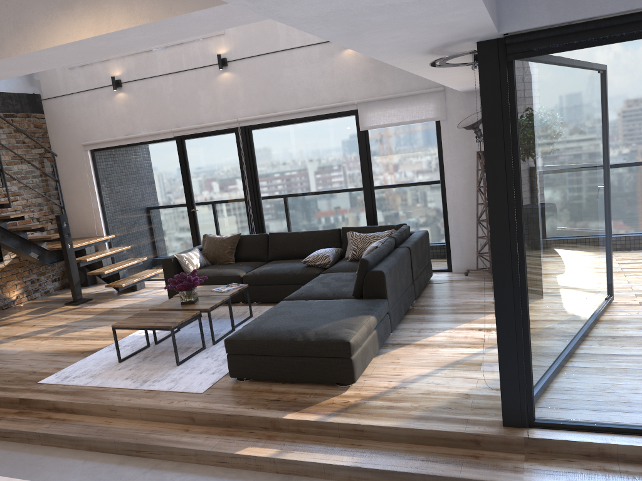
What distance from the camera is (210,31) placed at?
2.57 m

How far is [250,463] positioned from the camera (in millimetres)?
3314

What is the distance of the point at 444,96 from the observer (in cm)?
625

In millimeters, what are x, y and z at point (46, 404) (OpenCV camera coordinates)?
(-2109, 1199, 4274)

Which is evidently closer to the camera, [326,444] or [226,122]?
[326,444]

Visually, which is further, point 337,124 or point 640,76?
point 337,124

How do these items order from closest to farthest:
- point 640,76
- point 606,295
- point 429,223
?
point 640,76
point 606,295
point 429,223

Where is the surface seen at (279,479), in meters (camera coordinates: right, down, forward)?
(-0.24, 1.33, 3.20)

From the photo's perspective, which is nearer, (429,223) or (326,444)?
(326,444)

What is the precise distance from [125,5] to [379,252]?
10.3 ft

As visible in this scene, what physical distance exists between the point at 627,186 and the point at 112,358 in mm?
4298

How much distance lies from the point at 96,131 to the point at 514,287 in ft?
23.0

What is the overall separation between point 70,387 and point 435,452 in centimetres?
298

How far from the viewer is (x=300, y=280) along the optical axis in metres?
6.01

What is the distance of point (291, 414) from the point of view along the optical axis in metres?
3.53

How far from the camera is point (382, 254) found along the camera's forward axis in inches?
197

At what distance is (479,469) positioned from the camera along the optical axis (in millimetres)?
2891

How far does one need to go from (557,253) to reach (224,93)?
5.45m

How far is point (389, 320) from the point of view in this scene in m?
4.65

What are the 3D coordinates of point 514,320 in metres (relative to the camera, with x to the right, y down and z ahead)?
(1.02, 0.38, 2.94)

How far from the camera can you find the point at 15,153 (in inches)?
267

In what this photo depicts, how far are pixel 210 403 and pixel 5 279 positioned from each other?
5280mm

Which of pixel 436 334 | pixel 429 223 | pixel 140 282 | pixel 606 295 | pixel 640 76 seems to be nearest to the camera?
pixel 640 76
